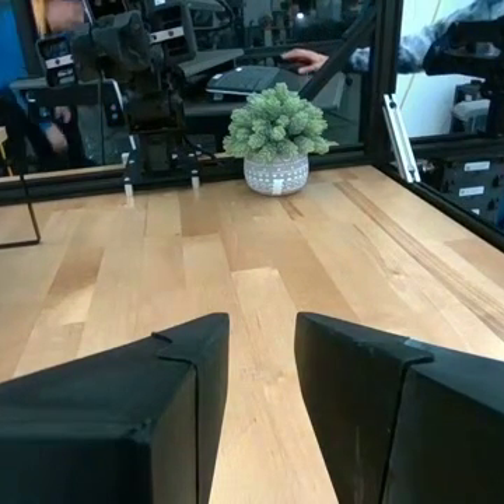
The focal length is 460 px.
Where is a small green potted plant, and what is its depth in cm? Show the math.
Position in the image: (279, 125)
Edge pixels: (246, 179), (304, 99)
Size in the image = √((304 − 246)² + (179 − 99)²) = 99 px
Actual size ≈ 13.0 cm
Distance from the camera = focal length × actual size ÷ size in the image = 460 × 13.0 ÷ 99 = 60.4 cm
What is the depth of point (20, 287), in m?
0.458
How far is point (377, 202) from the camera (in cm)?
60.1
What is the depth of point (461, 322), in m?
0.366
